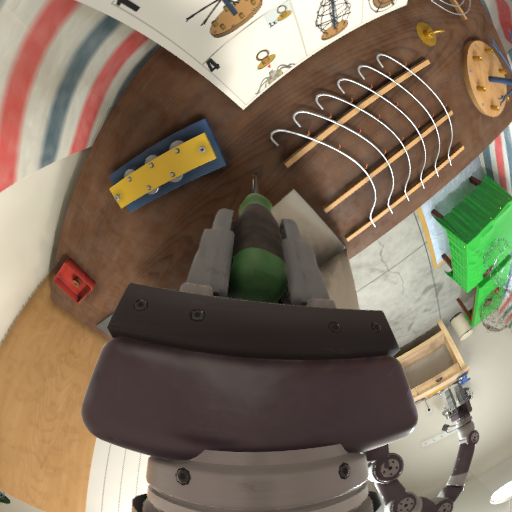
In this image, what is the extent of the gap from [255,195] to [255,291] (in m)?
0.093

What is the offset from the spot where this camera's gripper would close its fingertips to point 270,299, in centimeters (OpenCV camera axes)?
(0.8, 3.8, -5.1)

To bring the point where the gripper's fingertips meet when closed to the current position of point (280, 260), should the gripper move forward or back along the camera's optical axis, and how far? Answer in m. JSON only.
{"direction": "back", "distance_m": 0.047}

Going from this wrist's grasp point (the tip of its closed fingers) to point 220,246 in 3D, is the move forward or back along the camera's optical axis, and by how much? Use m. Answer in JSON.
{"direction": "back", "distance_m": 0.046}

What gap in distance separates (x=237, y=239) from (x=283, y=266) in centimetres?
3.0

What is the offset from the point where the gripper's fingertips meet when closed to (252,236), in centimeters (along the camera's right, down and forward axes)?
(-0.1, 0.7, -4.1)

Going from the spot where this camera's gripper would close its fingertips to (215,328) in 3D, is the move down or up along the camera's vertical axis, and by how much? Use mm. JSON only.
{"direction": "down", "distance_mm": 38}

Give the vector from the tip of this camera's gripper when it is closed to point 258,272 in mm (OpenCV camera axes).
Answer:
(2, 25, -57)

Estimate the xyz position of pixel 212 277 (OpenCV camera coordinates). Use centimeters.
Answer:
(-1.8, 0.9, 8.7)

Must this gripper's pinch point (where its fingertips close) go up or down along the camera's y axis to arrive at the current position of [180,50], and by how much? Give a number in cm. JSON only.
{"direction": "up", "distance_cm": 18.3}

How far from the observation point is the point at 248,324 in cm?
6.1

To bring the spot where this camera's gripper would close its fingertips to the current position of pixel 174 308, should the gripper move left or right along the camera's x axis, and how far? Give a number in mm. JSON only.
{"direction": "left", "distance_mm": 23}

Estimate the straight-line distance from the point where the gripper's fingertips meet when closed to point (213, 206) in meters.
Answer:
0.284

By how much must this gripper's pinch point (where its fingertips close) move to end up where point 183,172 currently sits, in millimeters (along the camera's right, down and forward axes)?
(-117, -118, 171)

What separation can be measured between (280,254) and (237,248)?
2.2 cm

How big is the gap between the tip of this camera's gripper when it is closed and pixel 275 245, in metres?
0.042

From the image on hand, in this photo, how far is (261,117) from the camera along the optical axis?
31.4cm

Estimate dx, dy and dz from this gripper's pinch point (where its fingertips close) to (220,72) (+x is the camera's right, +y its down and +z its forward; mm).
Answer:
(-42, -205, 45)

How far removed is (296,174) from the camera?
376 mm

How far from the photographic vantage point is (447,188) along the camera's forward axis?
113.4 cm
